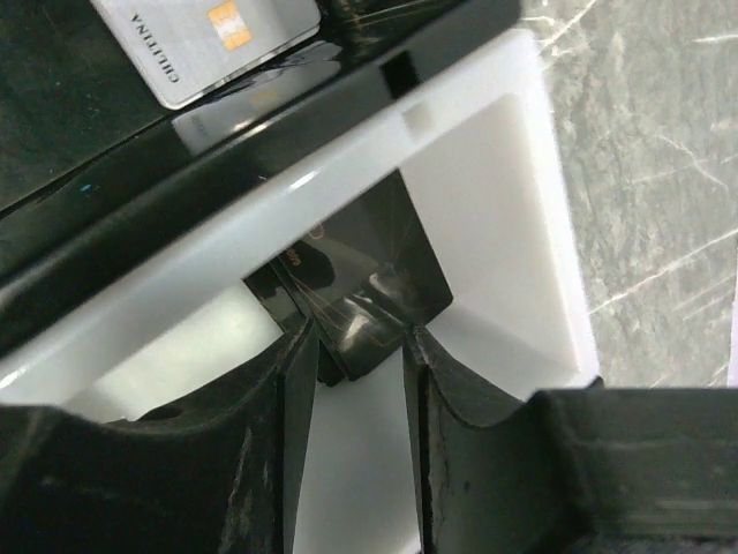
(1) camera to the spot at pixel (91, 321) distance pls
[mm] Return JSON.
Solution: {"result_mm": 72}
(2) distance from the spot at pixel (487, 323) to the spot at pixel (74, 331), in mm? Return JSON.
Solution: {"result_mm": 147}
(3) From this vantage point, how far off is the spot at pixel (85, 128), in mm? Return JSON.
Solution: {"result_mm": 125}
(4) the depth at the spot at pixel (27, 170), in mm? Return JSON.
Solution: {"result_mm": 121}
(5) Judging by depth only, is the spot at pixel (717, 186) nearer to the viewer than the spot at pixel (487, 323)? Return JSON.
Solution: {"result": false}
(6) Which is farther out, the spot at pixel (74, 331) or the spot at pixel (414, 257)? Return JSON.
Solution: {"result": "spot at pixel (414, 257)"}
